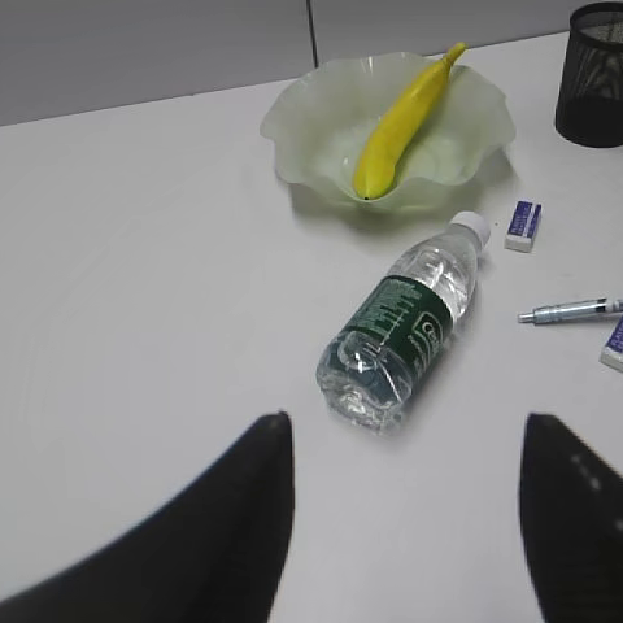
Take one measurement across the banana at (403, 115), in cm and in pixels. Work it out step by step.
Actual span ≈ 3.1 cm
Endpoints: (391, 108), (420, 125)
Span in pixels = √((420 - 391)² + (125 - 108)²) = 34 px
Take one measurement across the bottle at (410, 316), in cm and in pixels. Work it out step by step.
Actual span ≈ 5.6 cm
Endpoints: (371, 293), (447, 337)
Span in pixels = √((447 - 371)² + (337 - 293)²) = 88 px
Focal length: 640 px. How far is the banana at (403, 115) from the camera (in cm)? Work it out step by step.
Depth = focal length × actual span / span in pixels = 640 × 3.1 / 34 = 58.4 cm
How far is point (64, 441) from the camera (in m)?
0.405
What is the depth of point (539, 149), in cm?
59.7
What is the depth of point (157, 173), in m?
0.594
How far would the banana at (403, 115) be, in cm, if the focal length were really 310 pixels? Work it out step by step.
Depth = focal length × actual span / span in pixels = 310 × 3.1 / 34 = 28.3 cm
